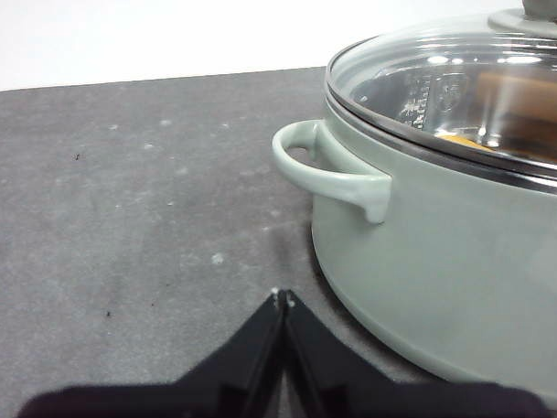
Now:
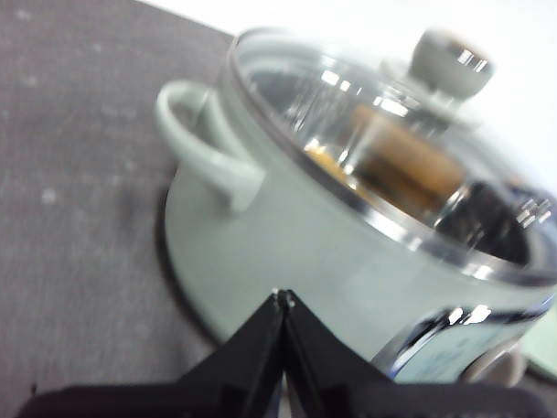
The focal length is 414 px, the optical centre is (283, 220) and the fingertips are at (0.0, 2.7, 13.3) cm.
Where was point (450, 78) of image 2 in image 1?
out of view
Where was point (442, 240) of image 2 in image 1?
out of view
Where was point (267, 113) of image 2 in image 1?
[376, 118]
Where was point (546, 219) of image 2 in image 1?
out of view
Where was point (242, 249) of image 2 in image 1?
[396, 258]
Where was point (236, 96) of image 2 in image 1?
[340, 116]
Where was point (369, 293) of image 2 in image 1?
out of view
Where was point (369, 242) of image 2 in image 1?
[543, 210]
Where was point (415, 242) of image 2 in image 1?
out of view
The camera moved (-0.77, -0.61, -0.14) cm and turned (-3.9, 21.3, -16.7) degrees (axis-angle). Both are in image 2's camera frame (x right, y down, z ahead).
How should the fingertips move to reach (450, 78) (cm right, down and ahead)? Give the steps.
Same point in image 1: out of view, so can't triangulate
Depth ≈ 22.6 cm
Right of the camera = (x − centre x) × depth / focal length = (450 − 283) × 22.6 / 414 = 9.1 cm
Down from the camera = (y − centre y) × depth / focal length = (78 − 220) × 22.6 / 414 = -7.8 cm
From the fingertips = (right, down, depth) − fingertips = (9.1, -7.8, 22.6) − (0.0, 2.7, 13.3) = (9.1, -10.5, 9.3) cm
Between the fingers? no
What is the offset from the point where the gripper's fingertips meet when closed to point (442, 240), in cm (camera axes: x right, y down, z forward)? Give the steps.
Same point in image 1: out of view, so can't triangulate
Depth ≈ 17.3 cm
Right of the camera = (x − centre x) × depth / focal length = (442 − 283) × 17.3 / 414 = 6.6 cm
Down from the camera = (y − centre y) × depth / focal length = (240 − 220) × 17.3 / 414 = 0.8 cm
From the fingertips = (right, down, depth) − fingertips = (6.6, 0.8, 17.3) − (0.0, 2.7, 13.3) = (6.6, -1.9, 4.0) cm
Between the fingers? no
